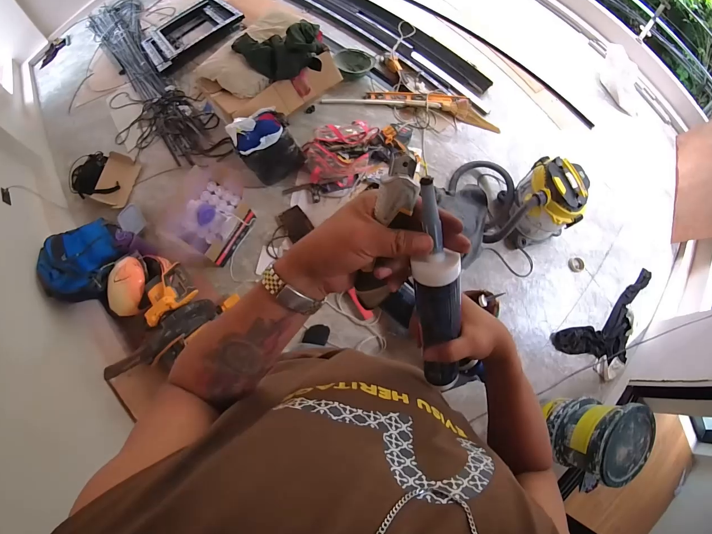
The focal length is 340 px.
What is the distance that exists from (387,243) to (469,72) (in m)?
2.06

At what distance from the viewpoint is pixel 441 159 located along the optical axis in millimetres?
1687

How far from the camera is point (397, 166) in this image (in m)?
0.28

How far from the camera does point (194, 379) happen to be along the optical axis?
0.33m

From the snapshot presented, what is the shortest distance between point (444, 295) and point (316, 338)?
1.18 metres

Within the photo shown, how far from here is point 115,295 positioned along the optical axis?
4.083ft

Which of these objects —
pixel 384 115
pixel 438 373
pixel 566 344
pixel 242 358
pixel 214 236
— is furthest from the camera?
pixel 384 115

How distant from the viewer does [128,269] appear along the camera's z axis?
4.112 ft

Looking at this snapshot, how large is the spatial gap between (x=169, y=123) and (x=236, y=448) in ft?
6.52

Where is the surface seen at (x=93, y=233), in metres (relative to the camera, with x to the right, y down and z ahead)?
(-1.326, -0.155, 1.369)

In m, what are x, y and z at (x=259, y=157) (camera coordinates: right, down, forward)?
(-0.448, -0.512, 1.503)

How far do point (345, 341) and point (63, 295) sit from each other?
1277mm

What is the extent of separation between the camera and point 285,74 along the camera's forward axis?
54.13 inches

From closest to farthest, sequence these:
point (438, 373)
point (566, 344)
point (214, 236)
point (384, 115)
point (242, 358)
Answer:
point (242, 358)
point (438, 373)
point (214, 236)
point (566, 344)
point (384, 115)

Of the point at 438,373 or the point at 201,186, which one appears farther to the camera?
the point at 201,186

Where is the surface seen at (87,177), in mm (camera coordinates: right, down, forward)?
(-1585, -520, 1524)

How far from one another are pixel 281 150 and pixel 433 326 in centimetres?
139.1

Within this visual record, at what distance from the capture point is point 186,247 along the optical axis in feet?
4.67

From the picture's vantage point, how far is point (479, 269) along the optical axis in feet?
5.12

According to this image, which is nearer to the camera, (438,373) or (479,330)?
(479,330)

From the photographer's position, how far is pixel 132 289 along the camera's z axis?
4.158 ft

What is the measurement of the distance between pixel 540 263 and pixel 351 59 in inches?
59.90
